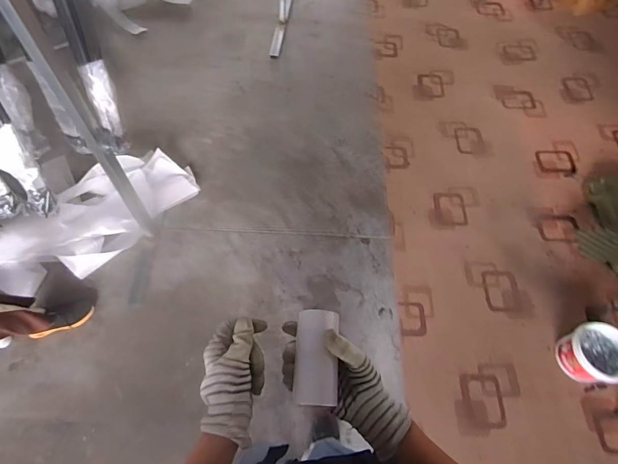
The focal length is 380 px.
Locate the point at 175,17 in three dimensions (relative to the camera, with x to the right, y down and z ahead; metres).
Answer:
(-0.831, -1.335, 2.312)

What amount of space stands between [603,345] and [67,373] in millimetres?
1909

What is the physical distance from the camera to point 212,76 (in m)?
2.074

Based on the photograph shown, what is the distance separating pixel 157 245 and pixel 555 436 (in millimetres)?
1620

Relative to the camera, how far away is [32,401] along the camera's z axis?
1.299m

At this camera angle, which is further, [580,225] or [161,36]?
[161,36]

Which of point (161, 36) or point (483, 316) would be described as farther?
point (161, 36)

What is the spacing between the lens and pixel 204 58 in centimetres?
215.5

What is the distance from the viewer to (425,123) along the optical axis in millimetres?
2027

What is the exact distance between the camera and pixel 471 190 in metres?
1.809

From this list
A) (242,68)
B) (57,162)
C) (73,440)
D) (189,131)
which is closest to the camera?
(73,440)

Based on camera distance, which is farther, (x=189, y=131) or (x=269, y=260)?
(x=189, y=131)

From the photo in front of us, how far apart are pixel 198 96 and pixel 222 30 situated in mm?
636

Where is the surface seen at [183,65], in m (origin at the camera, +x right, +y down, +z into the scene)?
(-0.706, -0.931, 2.085)

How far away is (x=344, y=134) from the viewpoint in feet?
6.139

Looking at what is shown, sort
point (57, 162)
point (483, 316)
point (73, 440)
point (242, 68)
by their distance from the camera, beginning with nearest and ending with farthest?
point (73, 440)
point (483, 316)
point (57, 162)
point (242, 68)

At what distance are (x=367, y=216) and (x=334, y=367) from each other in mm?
1338

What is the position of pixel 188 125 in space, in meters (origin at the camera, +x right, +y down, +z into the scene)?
(-0.621, -0.549, 1.913)

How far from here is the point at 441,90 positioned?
86.68 inches

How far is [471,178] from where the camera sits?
182.8cm

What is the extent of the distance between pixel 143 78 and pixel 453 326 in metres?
1.911

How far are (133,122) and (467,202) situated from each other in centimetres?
166.6

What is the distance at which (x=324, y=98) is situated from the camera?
2.138m
